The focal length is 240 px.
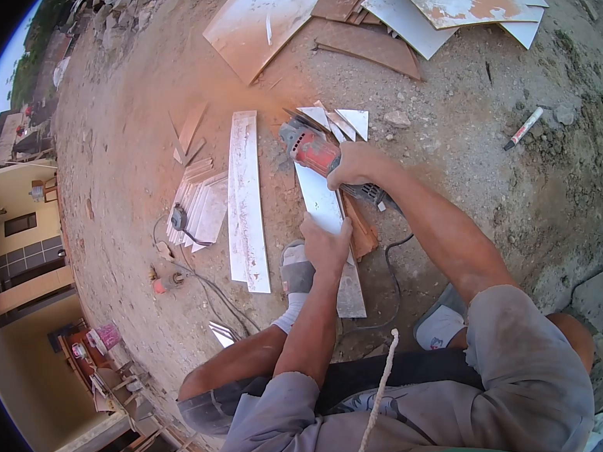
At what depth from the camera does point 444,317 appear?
0.413 metres

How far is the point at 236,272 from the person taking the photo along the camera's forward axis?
2.291ft

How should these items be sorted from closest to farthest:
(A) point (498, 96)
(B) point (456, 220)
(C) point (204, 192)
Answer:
1. (B) point (456, 220)
2. (A) point (498, 96)
3. (C) point (204, 192)

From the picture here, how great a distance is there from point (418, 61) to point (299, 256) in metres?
0.536

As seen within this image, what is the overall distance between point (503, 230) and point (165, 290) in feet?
3.889

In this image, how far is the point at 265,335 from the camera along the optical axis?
45.8 centimetres

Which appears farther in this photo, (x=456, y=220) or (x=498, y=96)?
(x=498, y=96)

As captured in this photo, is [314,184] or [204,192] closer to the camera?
[314,184]

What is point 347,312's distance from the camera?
0.544 metres

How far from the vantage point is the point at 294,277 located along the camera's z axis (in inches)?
22.42

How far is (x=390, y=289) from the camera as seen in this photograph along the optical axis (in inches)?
21.29

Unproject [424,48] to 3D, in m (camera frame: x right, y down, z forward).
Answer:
(0.240, -0.371, 0.340)

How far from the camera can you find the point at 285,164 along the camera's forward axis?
1.941 feet

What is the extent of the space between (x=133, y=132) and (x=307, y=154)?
1092 millimetres

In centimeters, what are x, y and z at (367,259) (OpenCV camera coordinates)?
(15.5, 7.9, 54.2)

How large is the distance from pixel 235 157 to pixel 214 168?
13.1 centimetres

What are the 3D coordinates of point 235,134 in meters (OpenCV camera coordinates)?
(-0.186, -0.249, 0.607)

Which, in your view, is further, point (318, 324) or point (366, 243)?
point (366, 243)

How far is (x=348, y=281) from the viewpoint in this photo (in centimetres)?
52.4

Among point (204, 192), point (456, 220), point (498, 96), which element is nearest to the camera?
point (456, 220)

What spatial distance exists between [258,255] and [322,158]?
0.365 meters

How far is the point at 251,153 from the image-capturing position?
1.992 feet

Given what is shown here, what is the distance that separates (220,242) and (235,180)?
0.229 meters
